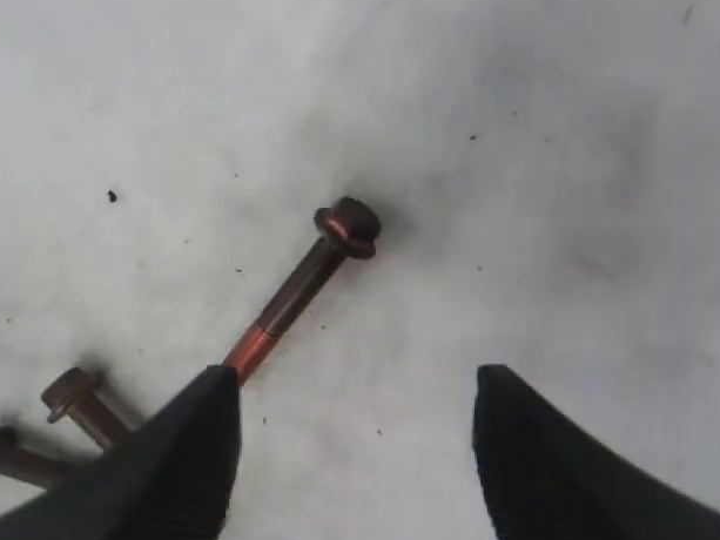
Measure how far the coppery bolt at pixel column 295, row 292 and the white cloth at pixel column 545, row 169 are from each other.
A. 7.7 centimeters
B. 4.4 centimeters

A

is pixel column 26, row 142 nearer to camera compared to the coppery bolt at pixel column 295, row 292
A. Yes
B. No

B

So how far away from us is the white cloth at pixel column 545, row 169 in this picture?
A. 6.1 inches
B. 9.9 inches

A

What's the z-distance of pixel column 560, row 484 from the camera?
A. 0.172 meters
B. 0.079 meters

B

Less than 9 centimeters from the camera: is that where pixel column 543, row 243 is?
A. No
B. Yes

A

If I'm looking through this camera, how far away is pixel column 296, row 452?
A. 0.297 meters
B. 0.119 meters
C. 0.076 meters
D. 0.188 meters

D

